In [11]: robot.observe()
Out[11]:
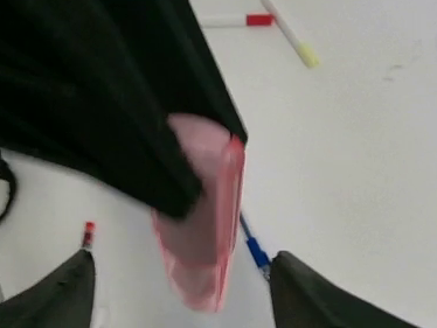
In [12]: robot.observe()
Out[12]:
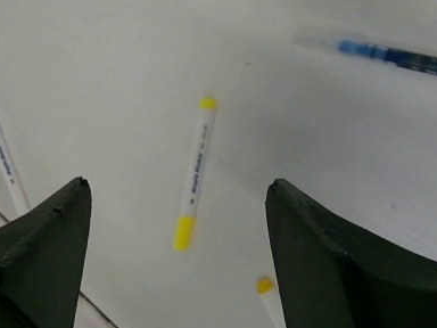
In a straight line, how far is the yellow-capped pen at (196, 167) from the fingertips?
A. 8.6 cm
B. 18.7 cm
B
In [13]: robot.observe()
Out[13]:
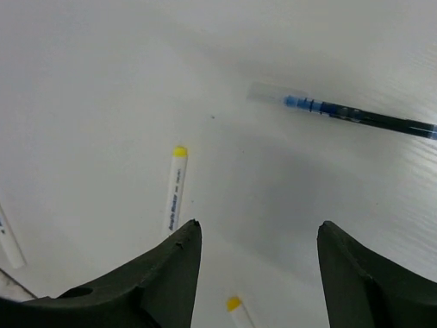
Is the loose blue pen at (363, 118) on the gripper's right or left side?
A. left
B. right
B
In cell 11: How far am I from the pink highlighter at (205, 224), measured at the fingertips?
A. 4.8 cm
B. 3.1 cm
B
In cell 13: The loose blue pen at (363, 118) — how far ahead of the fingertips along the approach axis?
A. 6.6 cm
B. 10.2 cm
B
